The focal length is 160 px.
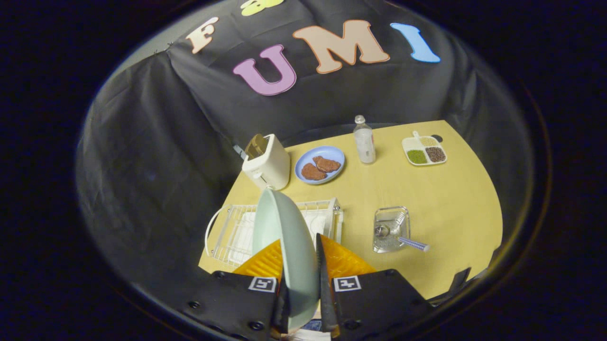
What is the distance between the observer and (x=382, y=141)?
58.8 cm

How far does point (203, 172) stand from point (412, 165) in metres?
1.02

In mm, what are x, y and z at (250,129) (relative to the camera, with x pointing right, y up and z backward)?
(-371, 349, -903)

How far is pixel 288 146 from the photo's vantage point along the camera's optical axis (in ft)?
3.34

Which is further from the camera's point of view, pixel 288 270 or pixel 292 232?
pixel 292 232

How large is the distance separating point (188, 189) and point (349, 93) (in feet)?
3.32

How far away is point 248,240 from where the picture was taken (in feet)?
1.58

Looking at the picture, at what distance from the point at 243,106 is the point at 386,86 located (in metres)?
0.78

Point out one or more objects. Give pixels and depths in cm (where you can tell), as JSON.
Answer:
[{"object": "white wire dish rack", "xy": [227, 227]}, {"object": "yellow table", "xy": [446, 203]}, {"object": "clear bottle", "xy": [364, 140]}, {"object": "white toaster", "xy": [266, 162], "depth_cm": 51.7}, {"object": "small clear basket", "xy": [390, 232]}, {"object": "pale green plate", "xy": [287, 236], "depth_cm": 9.5}]

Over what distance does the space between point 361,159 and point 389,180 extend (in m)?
0.14

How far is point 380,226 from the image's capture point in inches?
13.55

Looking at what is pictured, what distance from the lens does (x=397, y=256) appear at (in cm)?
28.5

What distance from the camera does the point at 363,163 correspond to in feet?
1.79

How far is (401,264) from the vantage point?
10.42 inches

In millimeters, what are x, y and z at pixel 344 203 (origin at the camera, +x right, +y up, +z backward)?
(114, -96, -465)

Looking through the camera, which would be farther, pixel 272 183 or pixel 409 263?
pixel 272 183

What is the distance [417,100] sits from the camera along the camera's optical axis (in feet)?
1.76

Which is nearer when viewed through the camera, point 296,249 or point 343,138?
point 296,249
